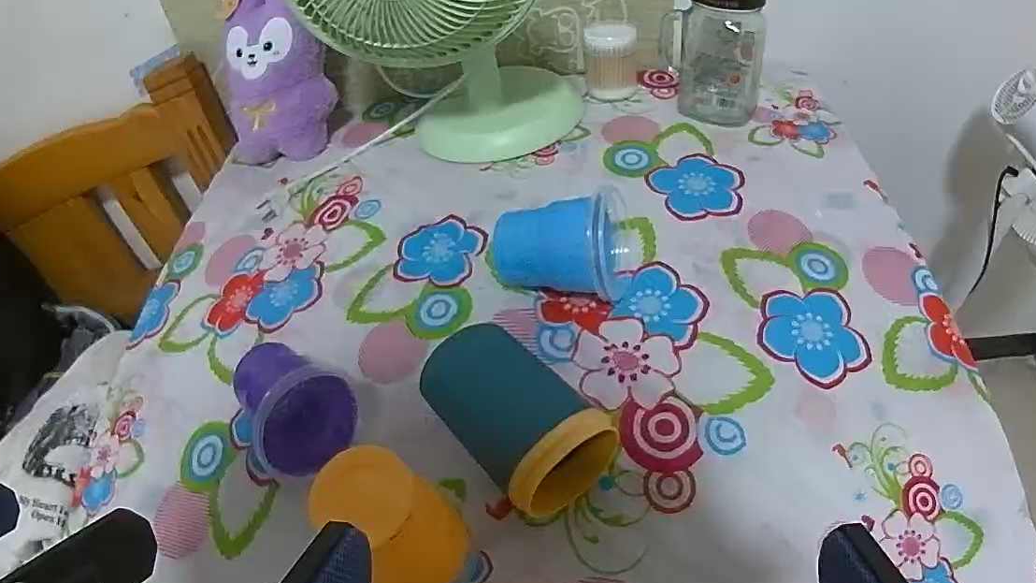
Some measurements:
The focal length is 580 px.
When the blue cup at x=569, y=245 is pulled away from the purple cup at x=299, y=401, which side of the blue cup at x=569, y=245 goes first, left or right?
Right
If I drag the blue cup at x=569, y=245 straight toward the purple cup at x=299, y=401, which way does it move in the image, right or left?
Left
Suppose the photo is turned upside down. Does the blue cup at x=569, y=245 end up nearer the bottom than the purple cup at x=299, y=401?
Yes
